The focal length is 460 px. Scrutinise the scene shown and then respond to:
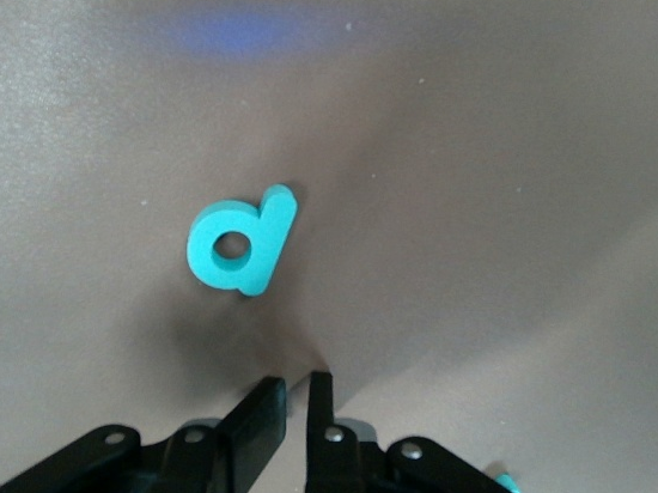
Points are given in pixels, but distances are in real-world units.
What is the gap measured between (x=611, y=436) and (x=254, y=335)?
0.159m

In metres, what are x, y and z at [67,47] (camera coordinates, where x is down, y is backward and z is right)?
(-0.047, -0.106, -0.061)

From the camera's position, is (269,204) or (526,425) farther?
(526,425)

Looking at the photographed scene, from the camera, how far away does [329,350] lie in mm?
153

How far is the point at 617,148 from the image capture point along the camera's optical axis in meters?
0.141

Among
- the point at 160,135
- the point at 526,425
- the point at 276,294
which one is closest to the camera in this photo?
the point at 160,135

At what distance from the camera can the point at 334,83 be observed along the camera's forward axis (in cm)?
11.9

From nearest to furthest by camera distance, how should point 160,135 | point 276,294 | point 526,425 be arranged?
point 160,135 → point 276,294 → point 526,425

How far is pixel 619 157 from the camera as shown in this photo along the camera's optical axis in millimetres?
142

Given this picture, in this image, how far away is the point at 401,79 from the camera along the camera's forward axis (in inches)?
4.78

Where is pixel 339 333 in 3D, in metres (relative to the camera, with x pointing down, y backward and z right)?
(0.028, -0.151, 0.003)

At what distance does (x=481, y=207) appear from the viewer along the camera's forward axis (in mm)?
141

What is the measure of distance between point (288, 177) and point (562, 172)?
0.084 metres

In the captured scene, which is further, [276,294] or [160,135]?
[276,294]

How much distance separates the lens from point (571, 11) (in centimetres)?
12.1

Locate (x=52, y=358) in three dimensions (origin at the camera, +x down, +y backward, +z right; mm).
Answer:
(34, -138, -83)

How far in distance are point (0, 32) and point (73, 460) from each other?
0.098 m

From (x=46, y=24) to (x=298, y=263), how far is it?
0.087m

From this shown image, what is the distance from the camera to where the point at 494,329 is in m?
0.162

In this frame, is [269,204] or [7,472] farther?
[7,472]

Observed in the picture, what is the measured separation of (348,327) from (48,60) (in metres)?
0.110

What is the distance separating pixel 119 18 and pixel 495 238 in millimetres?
121

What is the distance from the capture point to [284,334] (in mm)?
148
